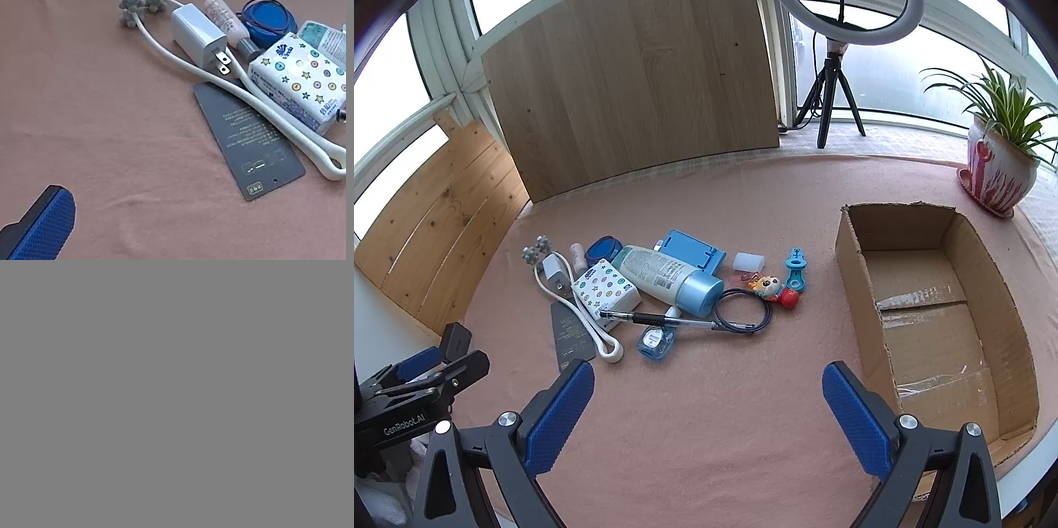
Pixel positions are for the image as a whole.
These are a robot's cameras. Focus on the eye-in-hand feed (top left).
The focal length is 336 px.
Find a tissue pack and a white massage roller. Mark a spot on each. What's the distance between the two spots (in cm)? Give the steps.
Tissue pack: at (303, 81), depth: about 25.6 cm
White massage roller: at (246, 94), depth: about 26.2 cm
Offset across the image: about 4.6 cm
Depth offset = 26.2 - 25.6 = 0.6 cm
Straight-line distance = sqrt(offset across the image^2 + depth offset^2) = sqrt(4.6^2 + 0.6^2) = 4.6 cm
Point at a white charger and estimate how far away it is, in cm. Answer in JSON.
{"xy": [199, 37], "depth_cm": 26.8}
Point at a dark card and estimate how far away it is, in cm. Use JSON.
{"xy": [249, 141], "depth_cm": 25.1}
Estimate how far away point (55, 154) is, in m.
0.23
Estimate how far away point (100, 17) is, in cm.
31.1
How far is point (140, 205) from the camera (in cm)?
21.6
